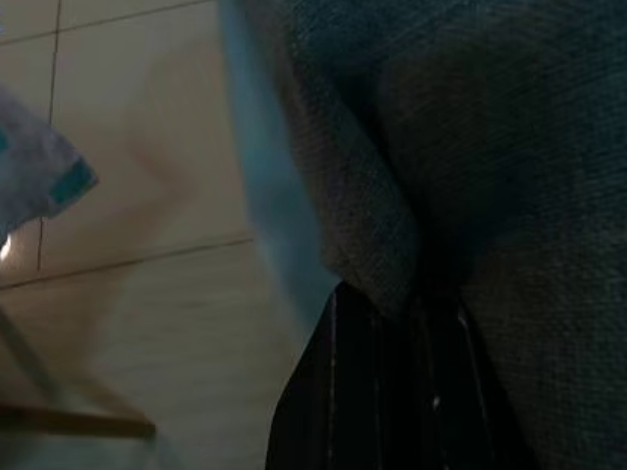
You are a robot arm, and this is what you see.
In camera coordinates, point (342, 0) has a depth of 3.1 in.
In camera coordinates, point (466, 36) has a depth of 2.8 in.
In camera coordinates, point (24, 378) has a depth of 35.9 in.
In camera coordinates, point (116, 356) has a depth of 35.6 in.
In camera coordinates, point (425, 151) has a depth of 3.1 in.
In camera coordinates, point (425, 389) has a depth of 2.9 in.
